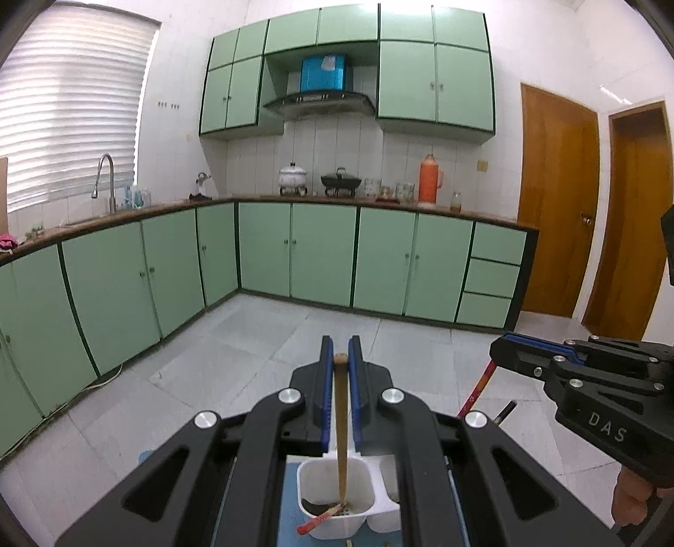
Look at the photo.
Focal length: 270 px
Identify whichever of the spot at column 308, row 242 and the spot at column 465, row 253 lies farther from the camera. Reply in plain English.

In this photo, of the spot at column 308, row 242 and the spot at column 465, row 253, the more distant one is the spot at column 308, row 242.

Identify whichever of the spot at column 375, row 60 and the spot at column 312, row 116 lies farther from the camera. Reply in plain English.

In this photo, of the spot at column 375, row 60 and the spot at column 312, row 116, the more distant one is the spot at column 312, row 116.

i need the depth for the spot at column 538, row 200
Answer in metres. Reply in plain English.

Looking through the camera, the spot at column 538, row 200 is about 1.72 m away.

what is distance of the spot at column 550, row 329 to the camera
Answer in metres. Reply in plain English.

Relative to the camera, the spot at column 550, row 329 sits at a depth of 1.67 m.

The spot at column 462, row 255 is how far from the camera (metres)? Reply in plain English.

Relative to the camera, the spot at column 462, row 255 sits at a depth of 1.54 m.

